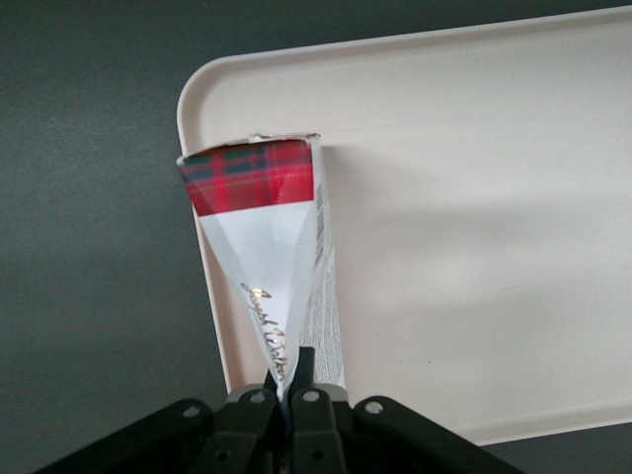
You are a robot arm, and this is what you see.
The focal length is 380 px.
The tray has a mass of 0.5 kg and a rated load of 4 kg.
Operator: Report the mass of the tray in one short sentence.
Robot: The tray has a mass of 0.5 kg.
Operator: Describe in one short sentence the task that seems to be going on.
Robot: A gripper seems to be picking up a tartan-topped package from a tray or placing it there.
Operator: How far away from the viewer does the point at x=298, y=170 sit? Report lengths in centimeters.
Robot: 12.2 cm
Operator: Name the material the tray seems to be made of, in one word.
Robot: Plastic
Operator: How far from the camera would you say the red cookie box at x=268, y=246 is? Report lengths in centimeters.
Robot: 12.3 cm
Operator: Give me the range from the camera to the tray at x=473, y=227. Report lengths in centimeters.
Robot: 24.5 cm
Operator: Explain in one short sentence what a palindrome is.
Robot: A palindrome is a word or phrase that reads the same forwards and backwards.
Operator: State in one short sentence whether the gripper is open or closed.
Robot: The gripper is closed on the package.
